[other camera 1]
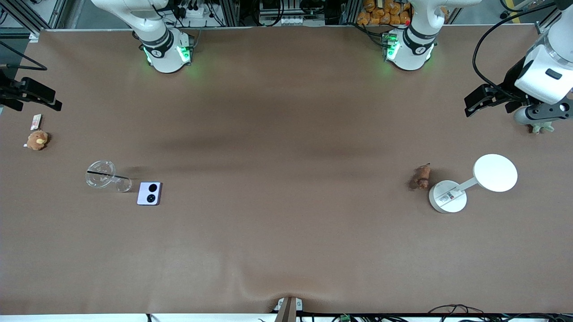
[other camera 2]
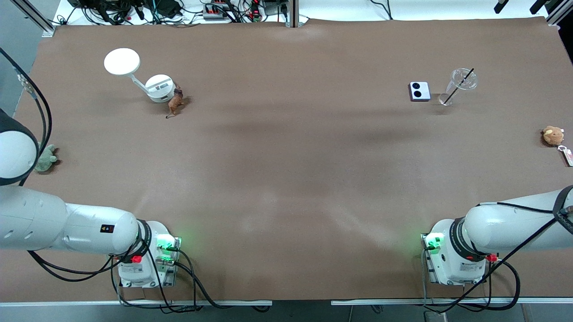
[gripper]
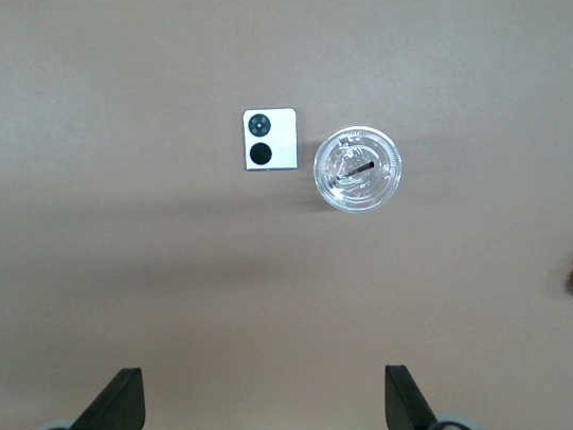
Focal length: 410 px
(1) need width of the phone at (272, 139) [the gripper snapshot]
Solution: 77 mm
